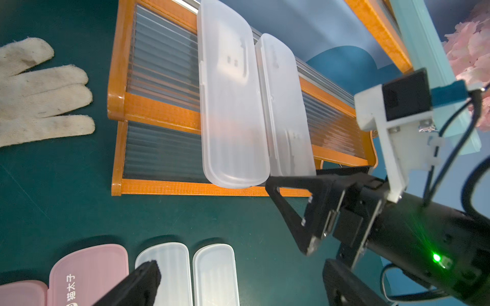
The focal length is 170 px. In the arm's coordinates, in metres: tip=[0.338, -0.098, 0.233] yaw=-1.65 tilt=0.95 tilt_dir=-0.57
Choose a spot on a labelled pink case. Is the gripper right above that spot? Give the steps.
Labelled pink case: at (90, 270)
Spot straight below the gripper: (166, 242)
Gap right in the picture ~ -0.082 m
Gap up in the picture ~ -0.027 m
Picture right, in the arm's axes = (cos(yaw), sin(yaw)) = (cos(-1.65), sin(-1.65)) = (-0.079, -0.997)
Picture up, in the arm's axes = (-sin(yaw), cos(yaw)) = (0.997, -0.079)
Move = gap right * picture right + gap up * picture up = -0.082 * (-0.079, -0.997) + (-0.027) * (0.997, -0.079) = (-0.020, 0.084) m
Goal = tip + move = (0.338, -0.098) + (-0.020, 0.084) = (0.318, -0.014) m
Length of the move = sqrt((-0.020)**2 + 0.084**2) = 0.086 m
Lined up (within 0.02 m)? 0.086 >= 0.02, so no
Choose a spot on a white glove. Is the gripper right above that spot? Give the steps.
White glove: at (41, 93)
Spot straight below the gripper: (166, 242)
Gap right in the picture ~ -0.174 m
Gap up in the picture ~ 0.175 m
Picture right, in the arm's axes = (cos(yaw), sin(yaw)) = (cos(-1.65), sin(-1.65)) = (-0.079, -0.997)
Picture up, in the arm's axes = (-sin(yaw), cos(yaw)) = (0.997, -0.079)
Move = gap right * picture right + gap up * picture up = -0.174 * (-0.079, -0.997) + 0.175 * (0.997, -0.079) = (0.188, 0.160) m
Goal = tip + move = (0.338, -0.098) + (0.188, 0.160) = (0.526, 0.062) m
Length of the move = sqrt(0.188**2 + 0.160**2) = 0.247 m
Lined up (within 0.02 m)? 0.247 >= 0.02, so no
